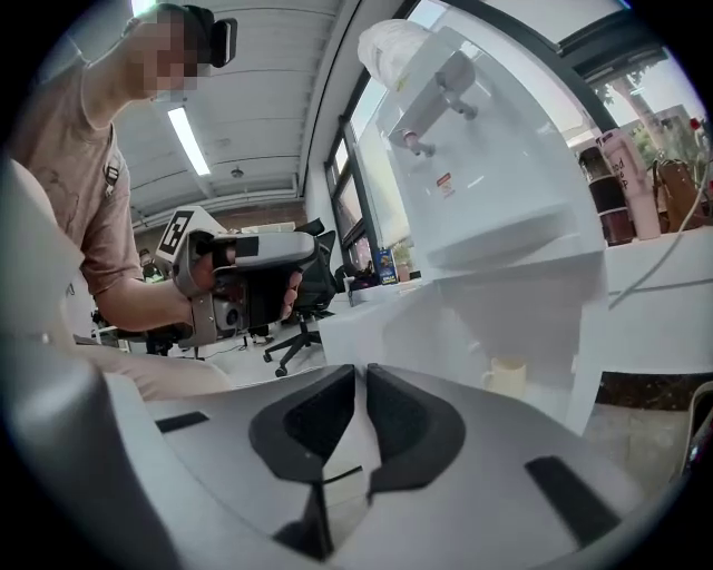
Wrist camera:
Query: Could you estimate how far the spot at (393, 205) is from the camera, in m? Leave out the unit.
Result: 1.29
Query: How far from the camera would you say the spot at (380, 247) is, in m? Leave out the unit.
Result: 1.54
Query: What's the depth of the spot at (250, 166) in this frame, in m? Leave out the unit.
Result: 2.24
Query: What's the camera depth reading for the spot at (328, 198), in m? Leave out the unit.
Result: 2.39
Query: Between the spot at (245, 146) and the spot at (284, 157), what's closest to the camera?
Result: spot at (245, 146)
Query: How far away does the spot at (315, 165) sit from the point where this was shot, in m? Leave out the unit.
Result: 2.36
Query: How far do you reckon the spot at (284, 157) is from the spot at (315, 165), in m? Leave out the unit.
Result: 0.61
